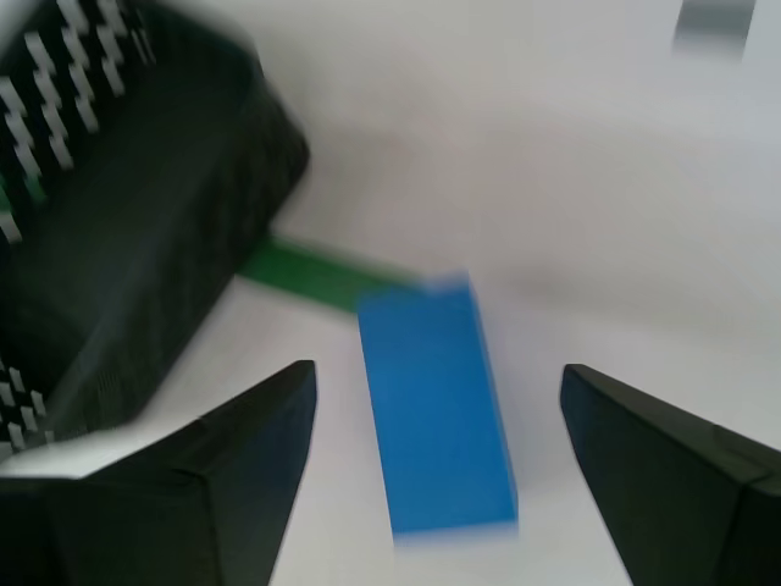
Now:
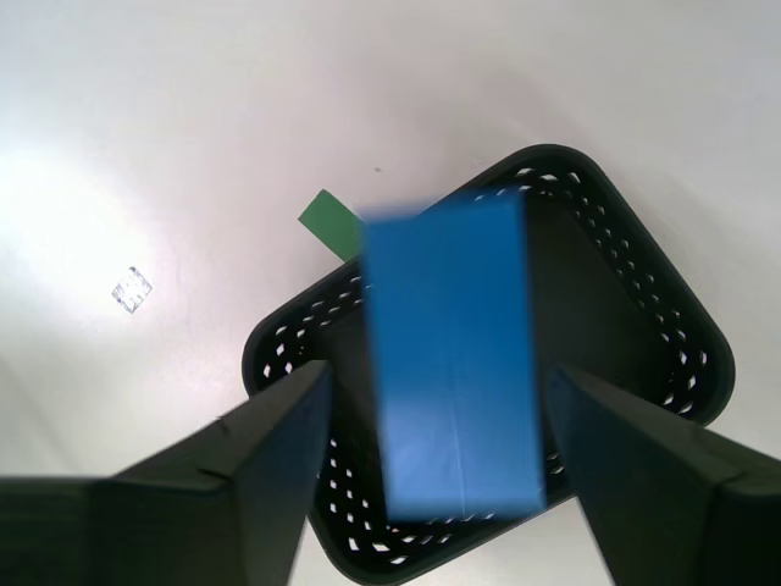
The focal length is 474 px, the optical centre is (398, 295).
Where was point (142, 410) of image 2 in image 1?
out of view
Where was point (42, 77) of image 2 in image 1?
out of view
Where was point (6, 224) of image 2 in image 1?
out of view
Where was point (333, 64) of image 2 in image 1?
out of view
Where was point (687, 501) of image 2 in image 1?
on the gripper
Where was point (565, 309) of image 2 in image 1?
[197, 137]
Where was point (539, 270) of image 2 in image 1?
[165, 113]
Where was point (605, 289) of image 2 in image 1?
[227, 100]
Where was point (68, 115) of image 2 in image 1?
out of view
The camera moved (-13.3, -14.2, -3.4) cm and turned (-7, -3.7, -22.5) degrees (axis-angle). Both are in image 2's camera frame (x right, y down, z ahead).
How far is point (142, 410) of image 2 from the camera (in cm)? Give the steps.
In image 1: out of view, so can't triangulate
Depth: about 31.9 cm
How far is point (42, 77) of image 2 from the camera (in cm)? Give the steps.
In image 1: out of view, so can't triangulate
Depth: about 37.0 cm
